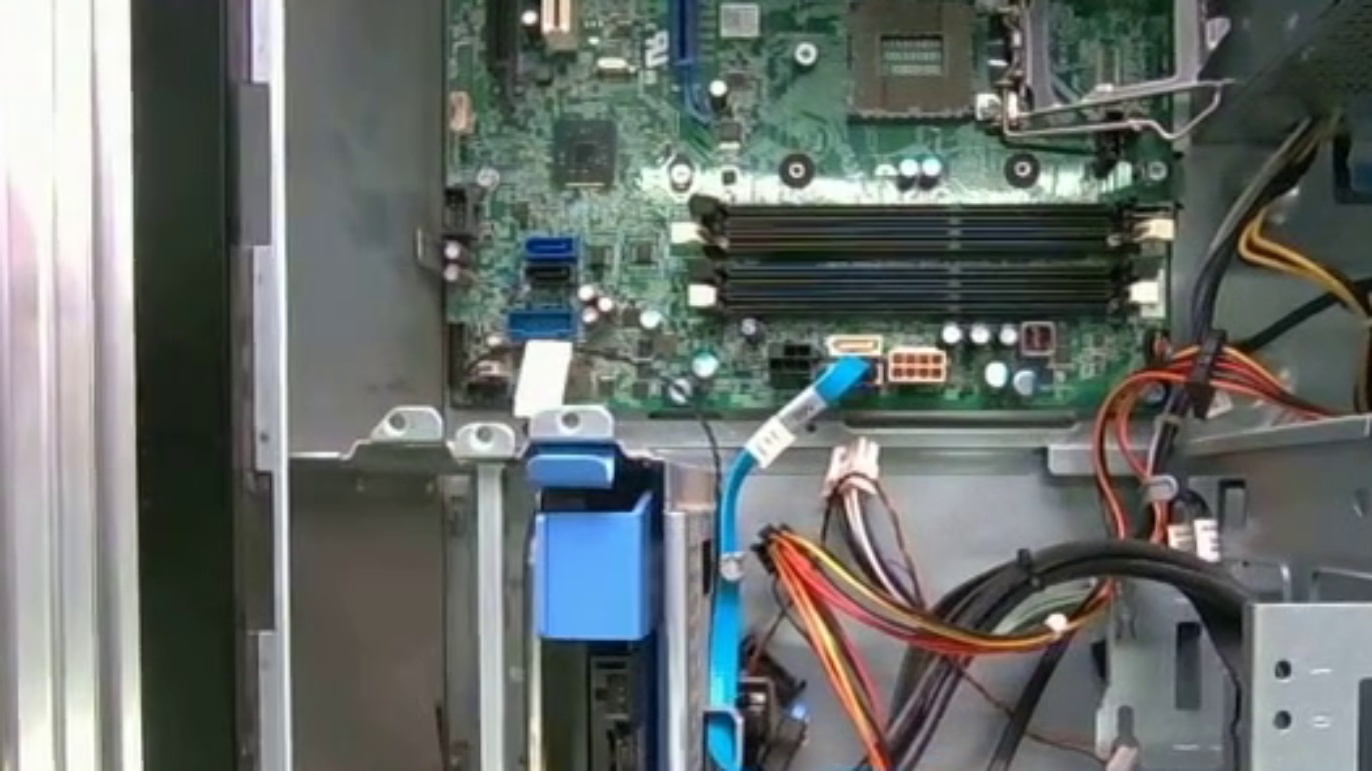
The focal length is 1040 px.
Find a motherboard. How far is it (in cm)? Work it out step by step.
Position in the image: (753, 155)
Endpoints: (448, 150), (1172, 150)
Size in pixels = 1172 - 448 = 724 px
Physical size ≈ 24.3 cm
Distance from the camera = focal length * physical size / size in pixels = 1040 * 24.3 / 724 = 34.9 cm
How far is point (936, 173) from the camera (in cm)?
34.1
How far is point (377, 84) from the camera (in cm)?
30.7
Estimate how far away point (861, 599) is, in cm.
29.3
